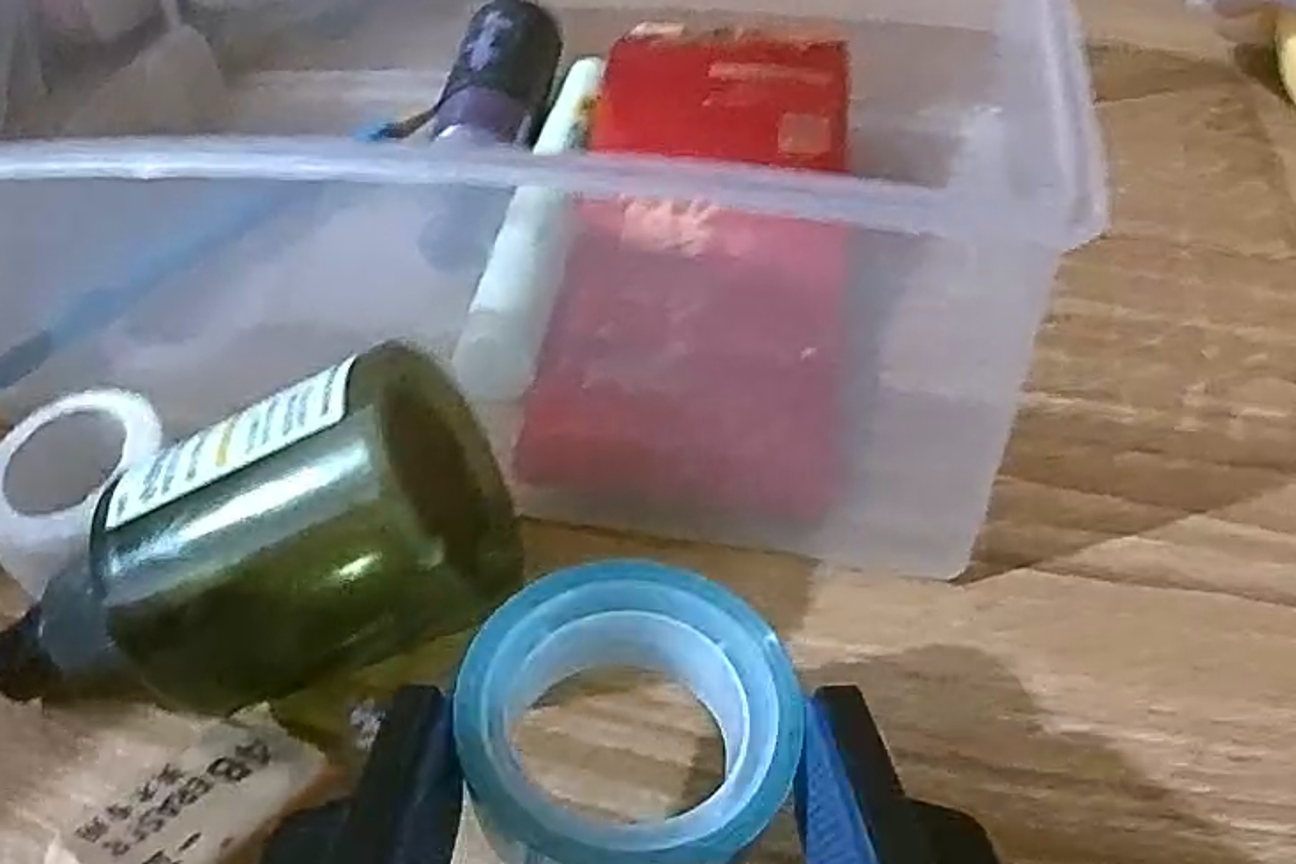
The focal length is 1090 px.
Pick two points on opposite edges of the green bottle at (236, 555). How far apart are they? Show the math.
Actual span ≈ 3.8 cm
Opposite edges: (184, 440), (298, 689)
Span in pixels = √((298 − 184)² + (689 − 440)²) = 274 px
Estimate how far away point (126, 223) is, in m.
0.157
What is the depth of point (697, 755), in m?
0.155
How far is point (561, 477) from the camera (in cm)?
17.8
